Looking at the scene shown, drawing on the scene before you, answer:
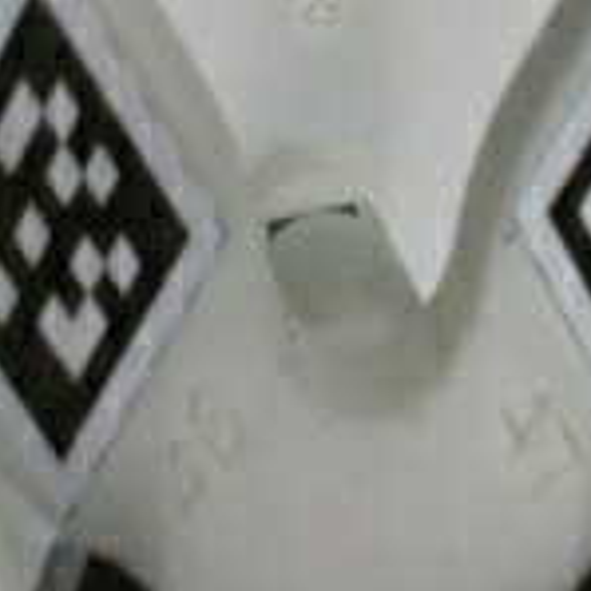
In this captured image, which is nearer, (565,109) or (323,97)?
(565,109)

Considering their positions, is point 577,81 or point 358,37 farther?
point 358,37

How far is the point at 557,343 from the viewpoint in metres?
0.062

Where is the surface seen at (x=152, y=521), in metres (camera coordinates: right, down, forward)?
(-0.015, 0.013, 0.067)

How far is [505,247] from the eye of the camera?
0.060 meters

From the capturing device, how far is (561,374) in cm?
6.3

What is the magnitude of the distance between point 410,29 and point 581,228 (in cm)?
11.5

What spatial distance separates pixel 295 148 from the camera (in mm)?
171

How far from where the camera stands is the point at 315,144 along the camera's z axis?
0.172m

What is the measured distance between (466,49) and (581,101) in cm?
11.8

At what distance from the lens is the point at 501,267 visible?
6.1 cm

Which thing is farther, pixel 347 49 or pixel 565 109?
pixel 347 49

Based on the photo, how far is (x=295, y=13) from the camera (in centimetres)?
16.6

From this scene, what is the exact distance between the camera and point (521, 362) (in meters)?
0.063

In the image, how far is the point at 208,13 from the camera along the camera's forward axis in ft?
0.542

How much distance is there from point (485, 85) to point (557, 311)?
118mm

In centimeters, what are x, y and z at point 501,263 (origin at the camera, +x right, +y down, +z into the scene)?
(2.0, -0.2, 6.1)

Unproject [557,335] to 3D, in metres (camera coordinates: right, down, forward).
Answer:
(0.026, 0.002, 0.062)

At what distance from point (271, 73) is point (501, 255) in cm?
11.5
